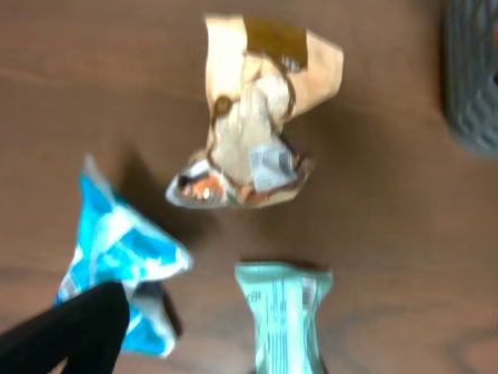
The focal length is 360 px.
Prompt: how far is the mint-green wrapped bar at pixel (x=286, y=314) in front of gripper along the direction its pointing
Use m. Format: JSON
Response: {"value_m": 0.139}

